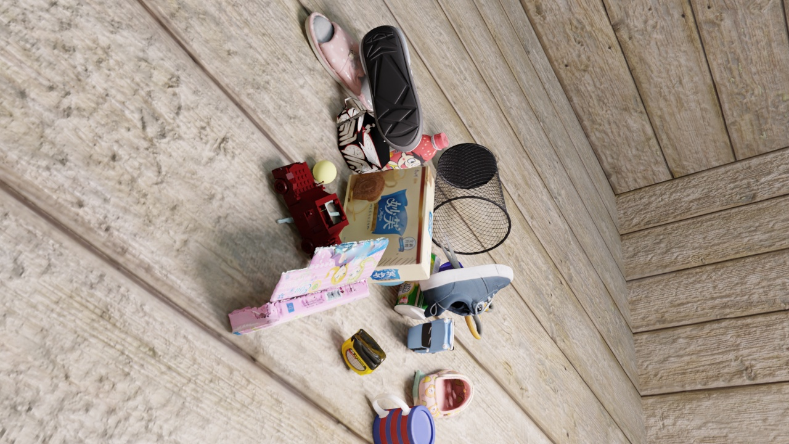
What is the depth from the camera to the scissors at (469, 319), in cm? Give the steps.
Edge pixels: (445, 235), (479, 339)
True size across the view ≈ 22.6 cm
Size in pixels = √((479 - 445)² + (339 - 235)²) = 109 px
Focal length ≈ 570 px
Depth = focal length · true size / size in pixels = 570 · 22.6 / 109 = 118.2 cm
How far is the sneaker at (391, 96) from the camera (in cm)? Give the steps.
Edge pixels: (377, 26), (405, 152)
True size across the view ≈ 25.6 cm
Size in pixels = √((405 - 377)² + (152 - 26)²) = 129 px
Depth = focal length · true size / size in pixels = 570 · 25.6 / 129 = 113.1 cm
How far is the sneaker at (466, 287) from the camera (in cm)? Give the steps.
Edge pixels: (420, 287), (513, 276)
True size across the view ≈ 17.6 cm
Size in pixels = √((513 - 420)² + (287 - 276)²) = 94 px
Depth = focal length · true size / size in pixels = 570 · 17.6 / 94 = 106.7 cm
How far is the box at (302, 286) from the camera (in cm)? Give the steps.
Edge pixels: (228, 315), (375, 269)
True size across the view ≈ 21.5 cm
Size in pixels = √((375 - 228)² + (315 - 269)²) = 154 px
Depth = focal length · true size / size in pixels = 570 · 21.5 / 154 = 79.6 cm
